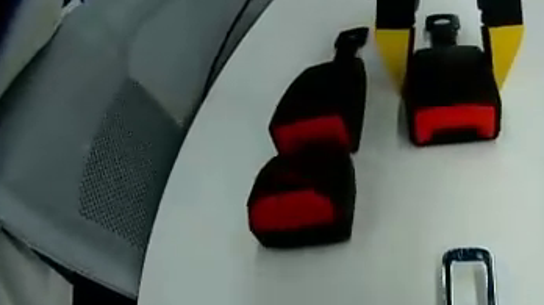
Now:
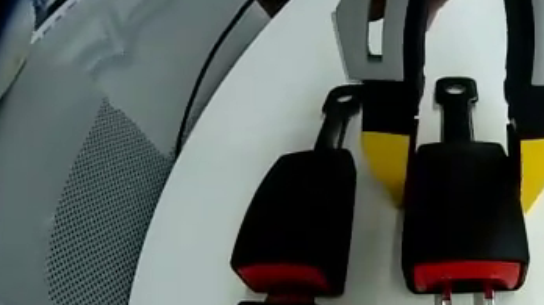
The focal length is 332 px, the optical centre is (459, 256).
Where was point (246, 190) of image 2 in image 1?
[272, 106]
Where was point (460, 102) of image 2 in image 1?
[445, 29]
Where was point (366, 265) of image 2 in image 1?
[377, 137]
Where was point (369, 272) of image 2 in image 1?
[380, 142]
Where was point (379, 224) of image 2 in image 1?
[386, 111]
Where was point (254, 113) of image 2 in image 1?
[273, 58]
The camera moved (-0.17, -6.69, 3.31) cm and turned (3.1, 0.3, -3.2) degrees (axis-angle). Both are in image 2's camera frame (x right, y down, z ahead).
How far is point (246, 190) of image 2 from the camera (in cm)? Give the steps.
In image 1: (272, 106)
Lens distortion: too large to triangulate
Depth by eye ≈ 17.3 cm
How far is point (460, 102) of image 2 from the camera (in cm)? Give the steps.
In image 1: (445, 29)
Lens distortion: too large to triangulate
Depth by eye ≈ 17.3 cm
